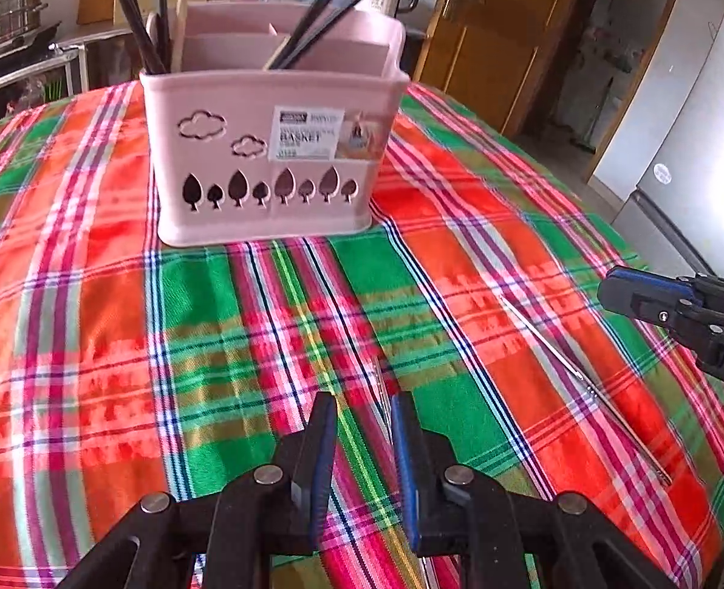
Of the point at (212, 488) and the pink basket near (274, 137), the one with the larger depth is the pink basket near (274, 137).
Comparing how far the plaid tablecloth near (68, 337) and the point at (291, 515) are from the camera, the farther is the plaid tablecloth near (68, 337).
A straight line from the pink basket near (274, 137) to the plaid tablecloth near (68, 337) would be 16 cm long.
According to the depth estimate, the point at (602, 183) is 236 cm from the camera.
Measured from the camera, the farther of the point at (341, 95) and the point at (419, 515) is the point at (341, 95).
